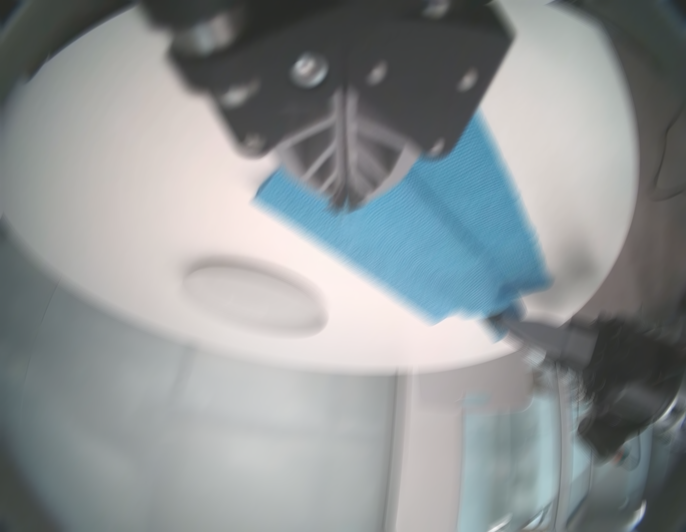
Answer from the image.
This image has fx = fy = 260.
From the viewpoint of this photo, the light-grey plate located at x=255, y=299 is 343 mm away.
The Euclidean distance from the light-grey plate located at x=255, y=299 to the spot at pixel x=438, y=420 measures 1325 mm.
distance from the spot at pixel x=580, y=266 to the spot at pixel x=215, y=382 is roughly 962 mm
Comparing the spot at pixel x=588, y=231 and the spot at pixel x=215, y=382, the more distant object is the spot at pixel x=215, y=382.
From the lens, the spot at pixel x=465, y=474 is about 1380 mm away.
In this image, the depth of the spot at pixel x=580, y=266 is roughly 196 mm.
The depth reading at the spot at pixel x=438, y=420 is 1278 mm.
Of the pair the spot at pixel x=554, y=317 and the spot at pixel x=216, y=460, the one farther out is the spot at pixel x=216, y=460.
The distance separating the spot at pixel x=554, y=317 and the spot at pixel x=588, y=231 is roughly 168 mm.
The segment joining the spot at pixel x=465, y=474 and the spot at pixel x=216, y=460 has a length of 1449 mm.
